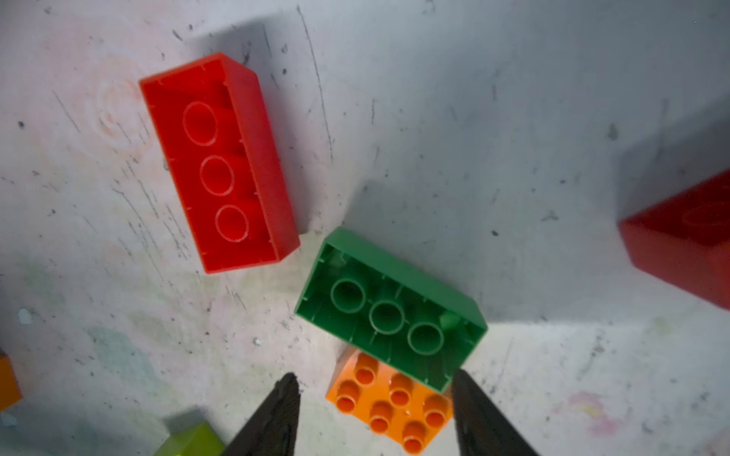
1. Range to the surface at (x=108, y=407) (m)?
Maybe 0.164 metres.
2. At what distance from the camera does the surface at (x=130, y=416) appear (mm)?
Roughly 162 millimetres.
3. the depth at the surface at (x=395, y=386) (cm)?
I'd estimate 10.0 centimetres.
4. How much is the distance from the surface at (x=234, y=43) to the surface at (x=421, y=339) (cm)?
Close to 13.1 centimetres.
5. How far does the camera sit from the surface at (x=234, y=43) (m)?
Depth: 0.102 metres.
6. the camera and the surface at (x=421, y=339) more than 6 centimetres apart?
Yes.
